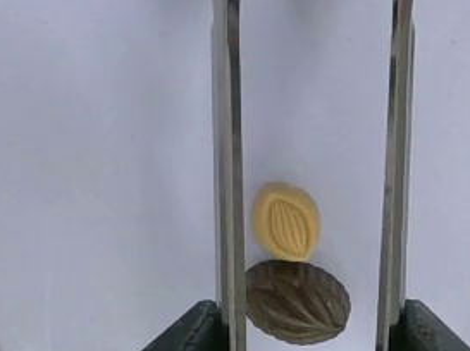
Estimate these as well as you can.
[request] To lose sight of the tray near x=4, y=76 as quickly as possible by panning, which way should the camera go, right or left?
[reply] right
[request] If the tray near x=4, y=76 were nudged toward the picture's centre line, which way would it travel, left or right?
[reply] right
